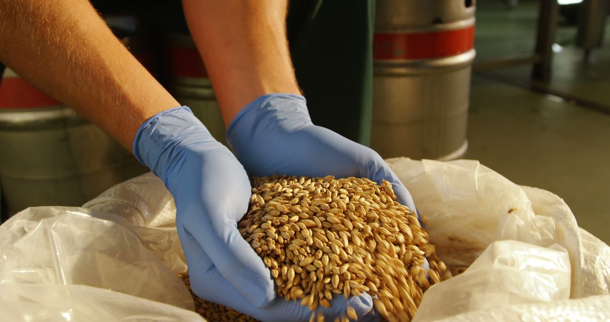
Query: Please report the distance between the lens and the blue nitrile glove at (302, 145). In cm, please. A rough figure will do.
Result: Depth: 74 cm.
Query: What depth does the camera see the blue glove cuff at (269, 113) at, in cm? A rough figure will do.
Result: 77 cm.
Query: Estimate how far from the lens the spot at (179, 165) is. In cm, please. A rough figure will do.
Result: I'd estimate 70 cm.
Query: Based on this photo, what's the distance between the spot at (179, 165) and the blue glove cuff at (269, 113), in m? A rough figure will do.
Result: About 0.11 m apart.
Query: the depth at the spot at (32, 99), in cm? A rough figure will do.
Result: Approximately 105 cm.
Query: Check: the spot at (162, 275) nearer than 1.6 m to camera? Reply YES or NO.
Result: YES
